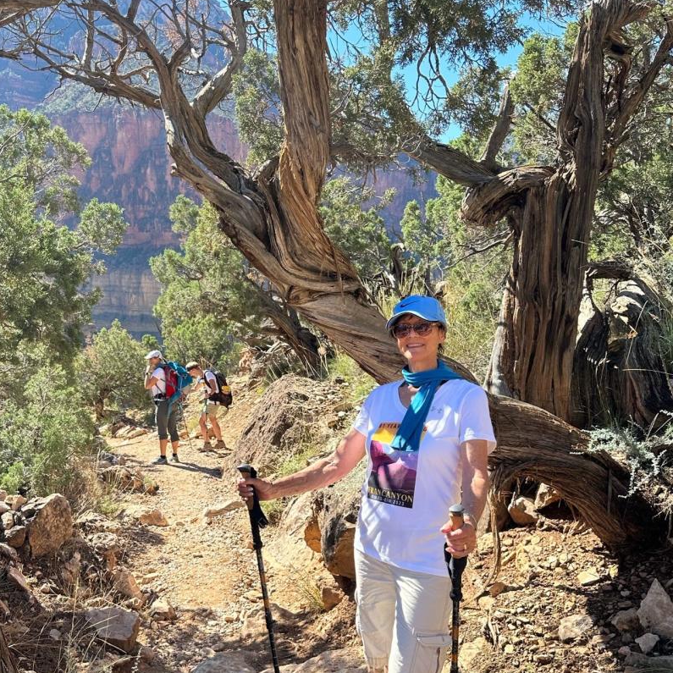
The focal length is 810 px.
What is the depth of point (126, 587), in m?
6.172
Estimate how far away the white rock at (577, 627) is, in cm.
416.4
